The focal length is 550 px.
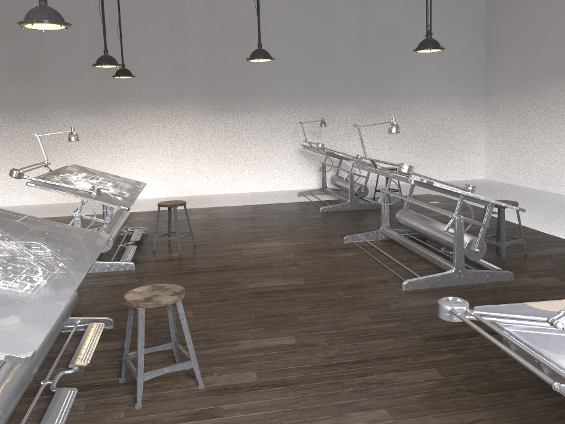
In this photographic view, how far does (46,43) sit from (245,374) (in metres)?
8.41

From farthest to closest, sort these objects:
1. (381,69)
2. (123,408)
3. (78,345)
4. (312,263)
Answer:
(381,69)
(312,263)
(78,345)
(123,408)

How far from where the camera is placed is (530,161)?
970 centimetres

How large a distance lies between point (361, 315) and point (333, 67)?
24.2 ft

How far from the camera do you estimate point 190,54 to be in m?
9.91

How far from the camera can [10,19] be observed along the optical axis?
9.33 m

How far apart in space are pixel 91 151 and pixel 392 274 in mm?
6919

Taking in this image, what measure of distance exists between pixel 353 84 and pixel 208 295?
7.06 metres

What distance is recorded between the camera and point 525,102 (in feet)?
31.8

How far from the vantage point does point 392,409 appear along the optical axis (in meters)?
2.69

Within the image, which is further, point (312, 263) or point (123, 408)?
point (312, 263)

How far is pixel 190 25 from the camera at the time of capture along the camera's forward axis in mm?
9829

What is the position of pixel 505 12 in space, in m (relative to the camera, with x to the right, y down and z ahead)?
(4.21, -3.75, 10.04)

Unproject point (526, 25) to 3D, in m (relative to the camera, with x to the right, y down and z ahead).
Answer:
(4.32, -3.31, 9.47)

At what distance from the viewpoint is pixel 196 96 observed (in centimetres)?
1006

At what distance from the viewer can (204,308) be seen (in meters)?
4.19

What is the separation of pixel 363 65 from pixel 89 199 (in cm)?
695

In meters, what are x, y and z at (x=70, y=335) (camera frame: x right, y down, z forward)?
(-1.36, 0.80, 3.61)

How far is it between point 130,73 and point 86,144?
9.87 feet

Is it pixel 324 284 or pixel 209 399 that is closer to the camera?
pixel 209 399

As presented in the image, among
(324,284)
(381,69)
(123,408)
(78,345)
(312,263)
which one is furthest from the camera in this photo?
(381,69)

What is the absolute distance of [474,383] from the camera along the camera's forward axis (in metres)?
2.90
